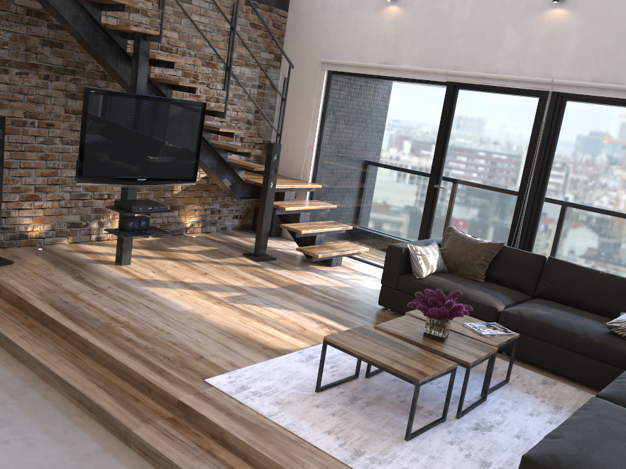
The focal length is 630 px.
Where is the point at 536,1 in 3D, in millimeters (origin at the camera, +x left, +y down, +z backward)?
(-1983, -2069, -5655)

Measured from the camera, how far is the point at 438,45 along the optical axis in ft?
20.6

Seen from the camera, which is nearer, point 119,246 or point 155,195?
point 119,246

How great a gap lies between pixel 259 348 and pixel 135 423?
3.78 feet

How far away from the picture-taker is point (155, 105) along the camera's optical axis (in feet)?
17.3

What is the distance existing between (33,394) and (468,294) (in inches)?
126

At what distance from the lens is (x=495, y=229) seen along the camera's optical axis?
611cm

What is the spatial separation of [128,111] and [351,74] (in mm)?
2844

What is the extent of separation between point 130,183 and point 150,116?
585mm

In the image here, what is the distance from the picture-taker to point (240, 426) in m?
3.19

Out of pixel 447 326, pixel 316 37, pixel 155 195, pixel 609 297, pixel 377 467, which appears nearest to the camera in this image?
pixel 377 467

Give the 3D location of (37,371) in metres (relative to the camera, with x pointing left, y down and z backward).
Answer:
(1.68, 0.83, -3.79)

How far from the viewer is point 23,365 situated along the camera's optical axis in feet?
12.8

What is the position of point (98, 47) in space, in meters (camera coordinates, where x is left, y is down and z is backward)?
(1.81, -1.57, -5.28)

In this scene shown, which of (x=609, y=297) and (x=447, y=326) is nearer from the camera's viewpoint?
(x=447, y=326)

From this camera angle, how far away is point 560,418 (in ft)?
12.6

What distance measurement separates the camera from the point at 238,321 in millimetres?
4662

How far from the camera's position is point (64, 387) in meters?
3.59

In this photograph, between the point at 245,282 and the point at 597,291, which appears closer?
the point at 597,291

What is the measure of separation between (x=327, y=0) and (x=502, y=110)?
97.1 inches

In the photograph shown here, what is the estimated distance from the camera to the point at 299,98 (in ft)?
24.5

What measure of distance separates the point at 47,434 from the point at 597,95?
4.88m

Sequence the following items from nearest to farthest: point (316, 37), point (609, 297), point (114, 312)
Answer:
point (114, 312) < point (609, 297) < point (316, 37)
